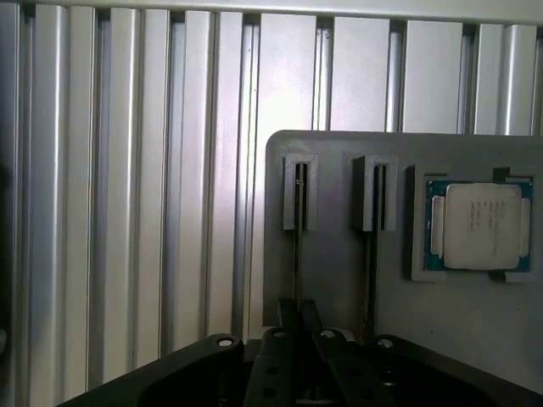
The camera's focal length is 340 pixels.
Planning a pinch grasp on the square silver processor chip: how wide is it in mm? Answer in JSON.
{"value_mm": 37}
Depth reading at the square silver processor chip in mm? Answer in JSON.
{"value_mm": 160}
